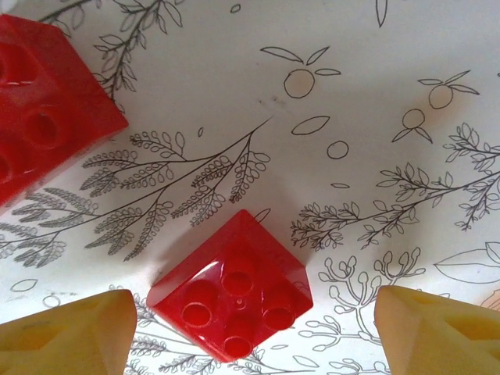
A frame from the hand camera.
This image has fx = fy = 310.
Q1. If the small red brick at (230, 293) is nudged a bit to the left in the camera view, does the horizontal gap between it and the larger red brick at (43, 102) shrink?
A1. Yes

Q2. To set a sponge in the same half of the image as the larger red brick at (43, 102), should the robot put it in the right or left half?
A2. Left

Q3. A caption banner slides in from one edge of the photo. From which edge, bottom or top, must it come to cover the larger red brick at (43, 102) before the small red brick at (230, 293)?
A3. Top

